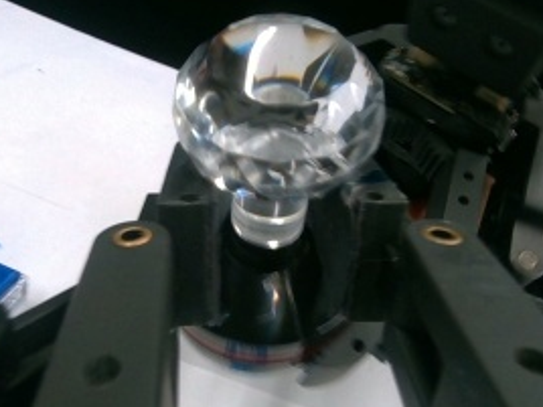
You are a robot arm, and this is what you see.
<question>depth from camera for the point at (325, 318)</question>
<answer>Around 10.0 cm.</answer>
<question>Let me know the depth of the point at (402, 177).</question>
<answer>Around 16.6 cm.</answer>
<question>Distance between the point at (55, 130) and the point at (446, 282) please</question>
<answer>Around 31.8 cm.</answer>
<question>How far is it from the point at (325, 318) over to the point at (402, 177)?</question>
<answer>Around 8.3 cm.</answer>
